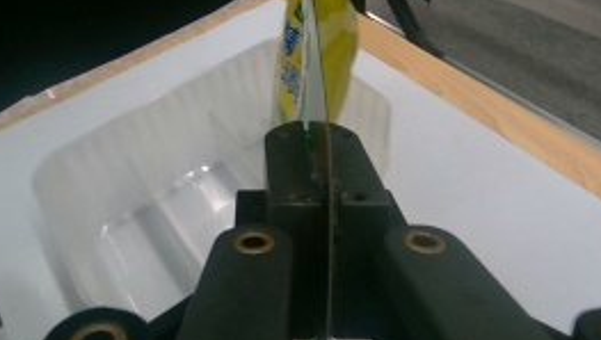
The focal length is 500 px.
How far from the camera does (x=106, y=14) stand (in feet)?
4.355

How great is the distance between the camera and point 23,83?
1.293m

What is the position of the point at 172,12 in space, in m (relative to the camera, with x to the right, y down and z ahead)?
(-0.394, -0.484, 1.471)

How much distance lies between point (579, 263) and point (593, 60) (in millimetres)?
1351

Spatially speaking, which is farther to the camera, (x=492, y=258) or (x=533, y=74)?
(x=533, y=74)

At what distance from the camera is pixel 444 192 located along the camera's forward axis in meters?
0.411

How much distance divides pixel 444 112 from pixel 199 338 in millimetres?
445

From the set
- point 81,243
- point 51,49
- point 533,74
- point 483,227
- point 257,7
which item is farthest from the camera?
point 533,74

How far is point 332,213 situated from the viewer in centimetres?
8.0

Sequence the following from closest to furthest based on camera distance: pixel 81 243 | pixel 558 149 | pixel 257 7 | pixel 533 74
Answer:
pixel 81 243 → pixel 558 149 → pixel 257 7 → pixel 533 74

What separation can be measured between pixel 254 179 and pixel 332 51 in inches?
8.69

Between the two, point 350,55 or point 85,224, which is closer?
point 350,55

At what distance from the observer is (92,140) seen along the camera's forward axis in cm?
35.8

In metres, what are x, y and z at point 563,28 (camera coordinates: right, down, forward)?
(0.823, -0.449, 1.591)

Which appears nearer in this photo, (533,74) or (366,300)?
(366,300)

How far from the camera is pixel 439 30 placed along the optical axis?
1.634 m

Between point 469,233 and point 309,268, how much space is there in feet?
1.082

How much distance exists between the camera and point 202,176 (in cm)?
43.7

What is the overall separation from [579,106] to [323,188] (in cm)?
149.5

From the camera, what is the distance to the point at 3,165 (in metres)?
0.468

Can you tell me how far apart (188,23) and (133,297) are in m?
1.323

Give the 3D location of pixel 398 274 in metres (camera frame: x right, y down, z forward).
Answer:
(0.013, 0.013, 0.067)

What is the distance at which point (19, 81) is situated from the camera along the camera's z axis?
1.280 m
